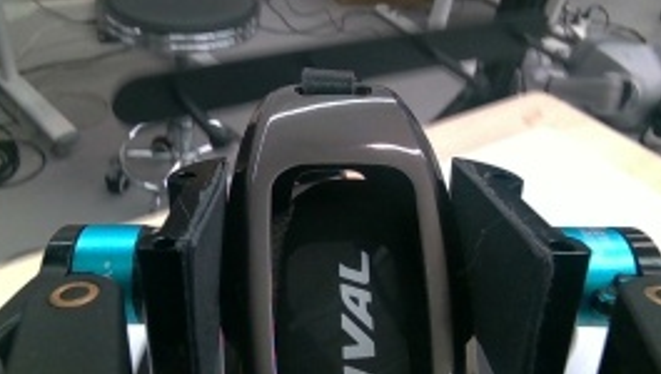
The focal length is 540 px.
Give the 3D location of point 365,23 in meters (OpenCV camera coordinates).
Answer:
(0.153, -0.740, 2.481)

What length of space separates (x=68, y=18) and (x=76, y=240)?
2.373 metres

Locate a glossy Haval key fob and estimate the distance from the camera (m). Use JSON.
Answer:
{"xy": [337, 275], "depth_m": 0.096}

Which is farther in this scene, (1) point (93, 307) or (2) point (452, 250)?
(2) point (452, 250)

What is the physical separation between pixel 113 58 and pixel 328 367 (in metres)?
2.050

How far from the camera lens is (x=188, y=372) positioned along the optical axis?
0.079m

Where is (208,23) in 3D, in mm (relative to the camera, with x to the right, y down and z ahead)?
(-227, -302, 987)

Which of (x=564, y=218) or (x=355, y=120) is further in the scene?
(x=564, y=218)

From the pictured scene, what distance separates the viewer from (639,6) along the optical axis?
128.97 inches

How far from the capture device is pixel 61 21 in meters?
2.087

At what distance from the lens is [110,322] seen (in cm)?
6.4

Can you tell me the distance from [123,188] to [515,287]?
4.628 ft

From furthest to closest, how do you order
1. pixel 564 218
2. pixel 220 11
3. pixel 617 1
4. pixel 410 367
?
pixel 617 1 → pixel 220 11 → pixel 564 218 → pixel 410 367

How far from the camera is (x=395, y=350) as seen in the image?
92 mm

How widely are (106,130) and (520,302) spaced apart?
5.410 feet

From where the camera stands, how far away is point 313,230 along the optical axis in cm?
9.9

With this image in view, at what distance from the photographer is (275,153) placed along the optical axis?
0.101 metres

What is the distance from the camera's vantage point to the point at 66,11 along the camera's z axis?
216.2 centimetres
